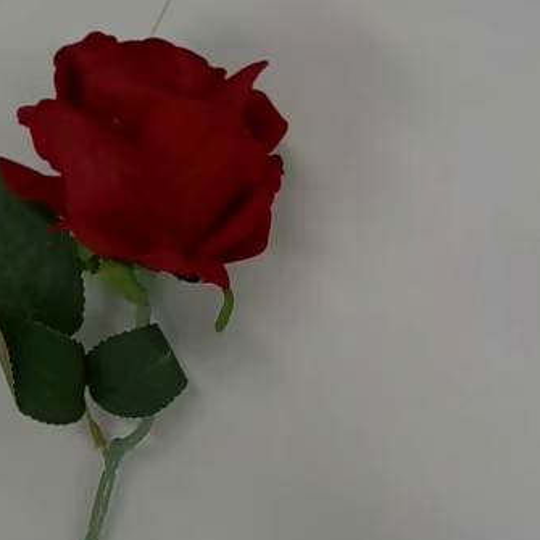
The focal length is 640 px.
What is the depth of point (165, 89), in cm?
15.7
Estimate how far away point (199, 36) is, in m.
0.217
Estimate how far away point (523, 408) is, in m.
0.222
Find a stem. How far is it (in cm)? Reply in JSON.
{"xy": [115, 452], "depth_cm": 24.4}
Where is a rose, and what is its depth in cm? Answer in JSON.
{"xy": [158, 155], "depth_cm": 16.2}
